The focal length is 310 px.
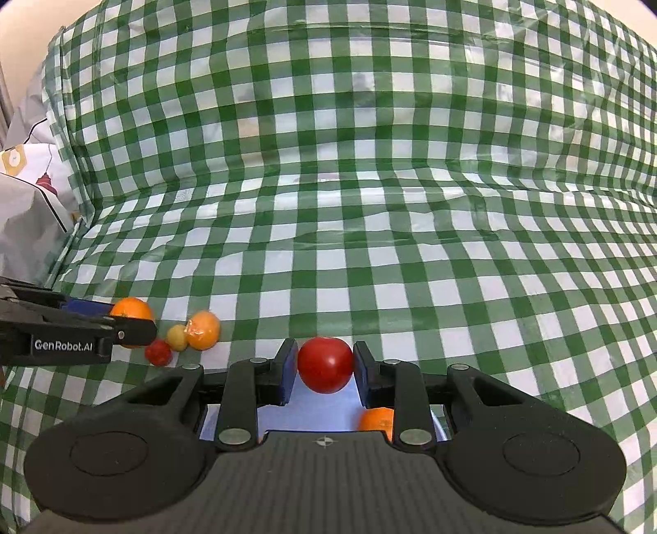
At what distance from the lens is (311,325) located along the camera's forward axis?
0.992 ft

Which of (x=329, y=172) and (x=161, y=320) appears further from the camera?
(x=329, y=172)

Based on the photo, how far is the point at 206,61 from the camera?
0.356 metres

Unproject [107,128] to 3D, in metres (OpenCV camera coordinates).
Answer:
(-0.388, -0.259, 0.396)

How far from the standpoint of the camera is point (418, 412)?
67mm

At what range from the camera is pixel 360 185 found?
44.3 centimetres

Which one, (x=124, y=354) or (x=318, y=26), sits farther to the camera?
(x=318, y=26)

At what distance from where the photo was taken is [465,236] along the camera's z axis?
37.3 cm

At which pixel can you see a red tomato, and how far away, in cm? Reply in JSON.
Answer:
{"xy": [158, 352], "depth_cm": 27.1}

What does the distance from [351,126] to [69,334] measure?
45.6cm

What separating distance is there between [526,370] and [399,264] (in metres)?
0.187

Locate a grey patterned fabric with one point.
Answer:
(24, 205)

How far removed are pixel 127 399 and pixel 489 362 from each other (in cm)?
29.8

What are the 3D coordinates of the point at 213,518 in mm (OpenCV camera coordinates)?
(-18, 38, 34)

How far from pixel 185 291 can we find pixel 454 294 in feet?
1.016

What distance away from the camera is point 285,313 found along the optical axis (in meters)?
0.314

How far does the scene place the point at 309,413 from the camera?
0.241m

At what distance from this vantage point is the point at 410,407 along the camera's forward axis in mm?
69

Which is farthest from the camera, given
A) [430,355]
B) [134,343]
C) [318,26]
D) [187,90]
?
[187,90]

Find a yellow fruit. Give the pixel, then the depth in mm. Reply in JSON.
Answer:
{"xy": [177, 336], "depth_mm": 287}
